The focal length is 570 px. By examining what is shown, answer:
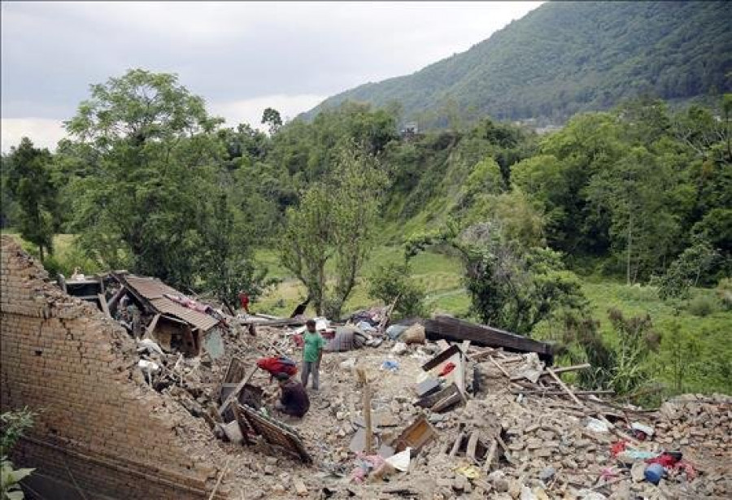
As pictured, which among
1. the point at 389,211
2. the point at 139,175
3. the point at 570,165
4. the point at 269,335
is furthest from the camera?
the point at 389,211

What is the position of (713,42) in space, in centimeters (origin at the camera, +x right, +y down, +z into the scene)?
(2951, -1760, 4853)

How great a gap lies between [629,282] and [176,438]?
28.5 metres

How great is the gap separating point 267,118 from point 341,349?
60966mm

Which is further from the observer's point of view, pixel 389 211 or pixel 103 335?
pixel 389 211

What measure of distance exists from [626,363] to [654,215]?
19766mm

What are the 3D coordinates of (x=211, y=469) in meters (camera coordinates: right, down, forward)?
(-1.79, 2.56, 6.66)

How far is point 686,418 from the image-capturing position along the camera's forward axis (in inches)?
391

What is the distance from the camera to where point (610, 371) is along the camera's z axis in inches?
499

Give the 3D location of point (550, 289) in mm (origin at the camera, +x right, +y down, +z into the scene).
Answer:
(4907, 1062, 15234)

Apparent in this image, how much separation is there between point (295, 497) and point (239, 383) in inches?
110

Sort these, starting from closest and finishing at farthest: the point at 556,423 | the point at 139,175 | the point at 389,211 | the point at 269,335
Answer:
1. the point at 556,423
2. the point at 269,335
3. the point at 139,175
4. the point at 389,211

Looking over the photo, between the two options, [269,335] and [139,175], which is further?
[139,175]

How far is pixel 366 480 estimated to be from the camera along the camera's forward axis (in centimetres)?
745

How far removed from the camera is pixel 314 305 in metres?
17.7

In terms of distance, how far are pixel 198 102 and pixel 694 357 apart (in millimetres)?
16332

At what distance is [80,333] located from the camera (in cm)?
700

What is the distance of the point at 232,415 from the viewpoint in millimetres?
8266

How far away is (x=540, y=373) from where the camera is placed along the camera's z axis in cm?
1083

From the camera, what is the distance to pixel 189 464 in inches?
265

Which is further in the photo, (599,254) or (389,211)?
(389,211)

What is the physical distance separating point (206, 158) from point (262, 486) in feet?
41.2

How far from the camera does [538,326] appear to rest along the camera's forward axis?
18.0 m
